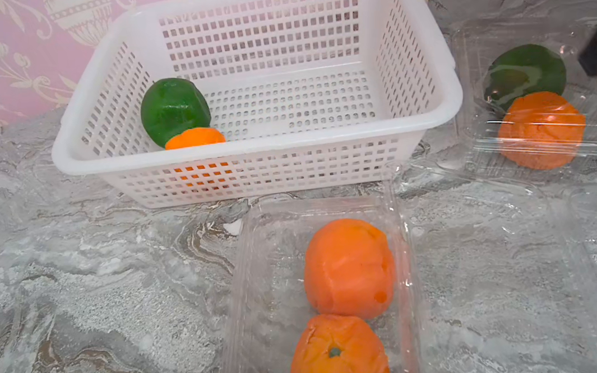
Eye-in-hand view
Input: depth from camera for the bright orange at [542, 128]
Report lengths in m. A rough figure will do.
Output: About 0.34 m.
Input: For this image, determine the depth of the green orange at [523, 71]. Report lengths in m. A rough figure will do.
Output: About 0.39 m.
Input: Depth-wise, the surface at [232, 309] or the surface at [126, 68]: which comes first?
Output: The surface at [232, 309].
